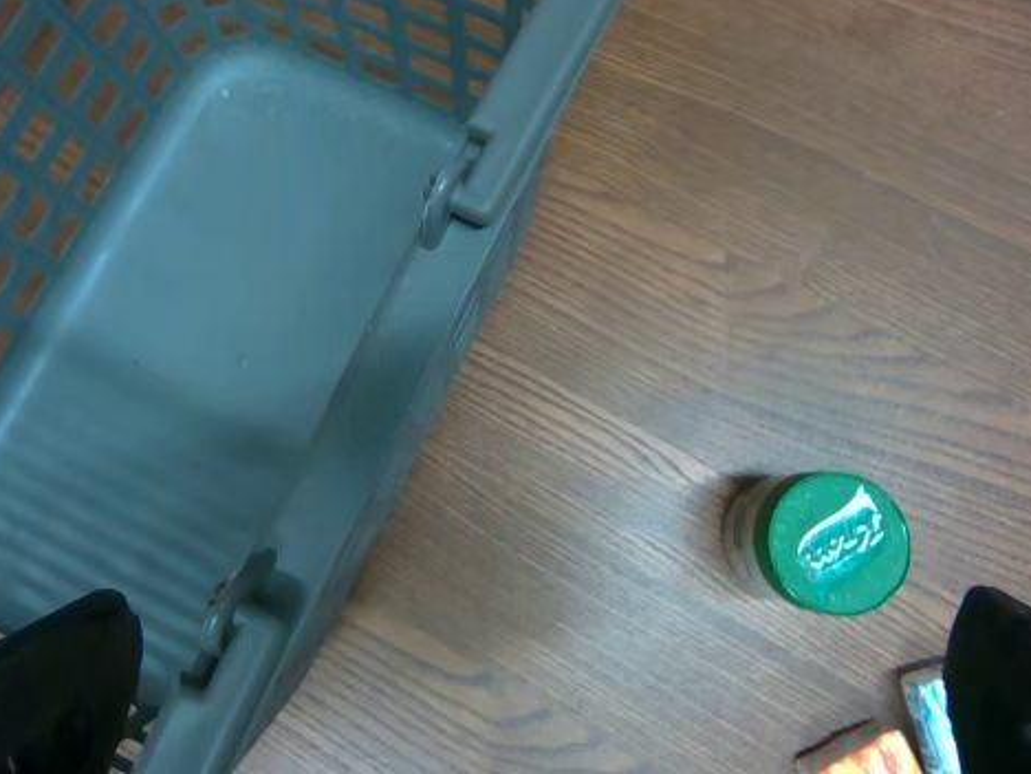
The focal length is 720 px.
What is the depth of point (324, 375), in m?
0.419
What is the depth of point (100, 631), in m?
0.084
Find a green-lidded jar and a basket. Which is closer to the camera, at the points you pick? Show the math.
Green-lidded jar: at (814, 523), depth ≈ 32.6 cm
Basket: at (177, 181), depth ≈ 44.3 cm
Compare the depths: 32.6 < 44.3
Closer: green-lidded jar
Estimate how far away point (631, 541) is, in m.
0.410
